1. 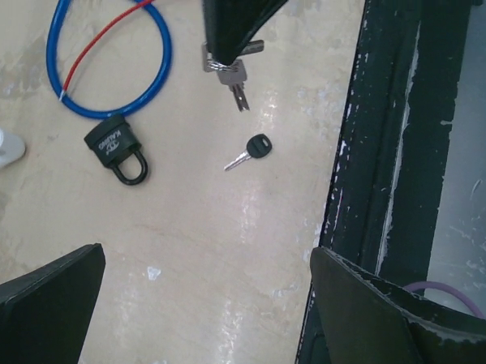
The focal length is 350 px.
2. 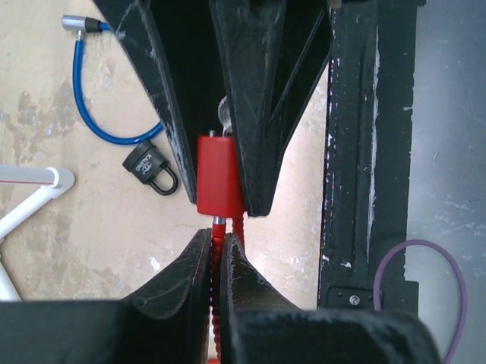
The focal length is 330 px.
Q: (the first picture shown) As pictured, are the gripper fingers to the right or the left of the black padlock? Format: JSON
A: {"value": "right"}
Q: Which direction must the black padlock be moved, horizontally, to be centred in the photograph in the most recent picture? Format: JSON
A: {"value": "right"}
